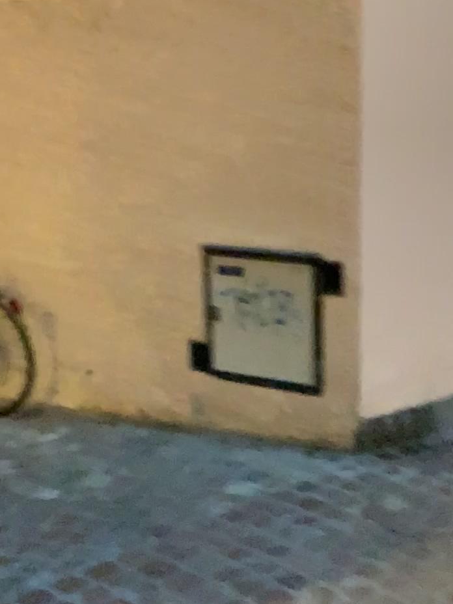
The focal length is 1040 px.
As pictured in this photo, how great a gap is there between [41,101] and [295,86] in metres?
1.23

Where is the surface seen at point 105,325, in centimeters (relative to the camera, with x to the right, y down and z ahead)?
(-52, 10, 448)

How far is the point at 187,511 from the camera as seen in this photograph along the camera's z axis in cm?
344

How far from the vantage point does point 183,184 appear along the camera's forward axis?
161 inches

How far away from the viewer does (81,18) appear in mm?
4200

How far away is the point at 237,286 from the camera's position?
4.04 metres

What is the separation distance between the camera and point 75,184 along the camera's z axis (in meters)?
4.40

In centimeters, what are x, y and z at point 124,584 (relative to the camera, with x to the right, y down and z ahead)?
(-29, 80, 293)

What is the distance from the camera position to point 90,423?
14.8ft

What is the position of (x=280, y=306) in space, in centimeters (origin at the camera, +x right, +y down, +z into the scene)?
(21, 2, 395)

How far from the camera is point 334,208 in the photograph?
3.73m

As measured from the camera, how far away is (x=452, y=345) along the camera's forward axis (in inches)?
159

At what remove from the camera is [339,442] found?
3.92m
